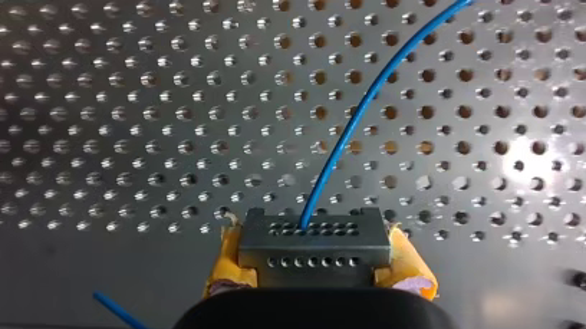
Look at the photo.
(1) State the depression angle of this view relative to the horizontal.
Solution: 81 deg
